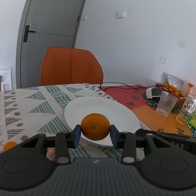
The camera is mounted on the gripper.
Find the distance between the spot at pixel [144, 178] and the camera.
Answer:
Roughly 0.042 metres
Does the spot at pixel [29, 83] appear deeper in the image than the white plate seen at [121, 111]? Reply YES or NO.
Answer:
YES
Taking depth into account, what's the distance between the spot at pixel [48, 37] and the spot at pixel [60, 14]?
Answer:
Roughly 0.386 metres
Camera distance of the spot at pixel [185, 52]?
Answer:
Roughly 0.546 metres
Please report the distance between the lens and the spot at pixel [60, 14].
Answer:
Roughly 1.207 metres
Tell me whether the spot at pixel [48, 37] is closer to the camera than the spot at pixel [25, 118]. Reply YES or NO.
Answer:
NO
